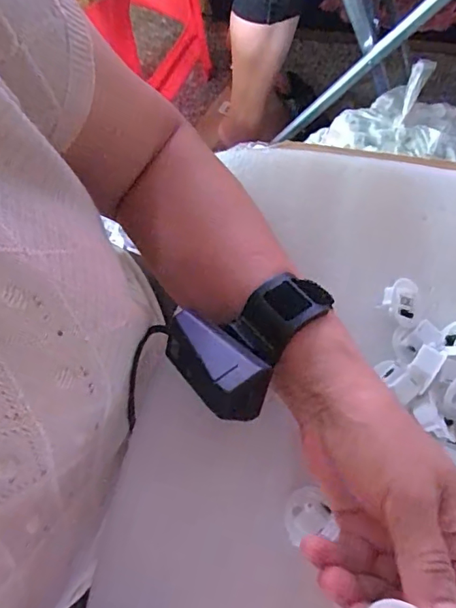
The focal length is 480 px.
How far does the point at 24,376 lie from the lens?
0.202 m

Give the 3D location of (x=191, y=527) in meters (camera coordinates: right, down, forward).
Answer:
(-0.024, 0.143, 0.310)

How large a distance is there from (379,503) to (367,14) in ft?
2.569

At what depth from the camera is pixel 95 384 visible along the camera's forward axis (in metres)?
0.230

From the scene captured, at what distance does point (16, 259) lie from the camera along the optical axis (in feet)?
0.625

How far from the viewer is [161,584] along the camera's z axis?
11.59 inches

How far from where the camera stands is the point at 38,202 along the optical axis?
0.218m

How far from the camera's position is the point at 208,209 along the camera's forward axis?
0.309 m

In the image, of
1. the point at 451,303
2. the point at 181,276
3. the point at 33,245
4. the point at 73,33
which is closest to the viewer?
the point at 33,245

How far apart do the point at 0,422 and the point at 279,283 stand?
0.160 metres

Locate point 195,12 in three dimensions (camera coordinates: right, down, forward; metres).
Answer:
(-0.087, -0.765, 1.269)

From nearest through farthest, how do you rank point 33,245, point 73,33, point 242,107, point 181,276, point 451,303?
point 33,245 → point 73,33 → point 181,276 → point 451,303 → point 242,107

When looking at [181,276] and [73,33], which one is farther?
[181,276]

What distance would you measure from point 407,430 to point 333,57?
1.324 m

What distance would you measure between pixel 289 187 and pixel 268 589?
266 mm

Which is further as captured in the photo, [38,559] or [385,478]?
[38,559]

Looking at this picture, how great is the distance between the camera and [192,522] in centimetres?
31.1

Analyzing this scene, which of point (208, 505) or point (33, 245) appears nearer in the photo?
point (33, 245)

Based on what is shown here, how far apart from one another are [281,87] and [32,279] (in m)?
1.207

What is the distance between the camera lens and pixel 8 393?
0.656 feet

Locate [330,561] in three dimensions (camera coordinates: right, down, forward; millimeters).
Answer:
(47, 118, 223)

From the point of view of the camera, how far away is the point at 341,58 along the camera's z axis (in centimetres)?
131.3

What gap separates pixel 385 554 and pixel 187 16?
4.548 ft
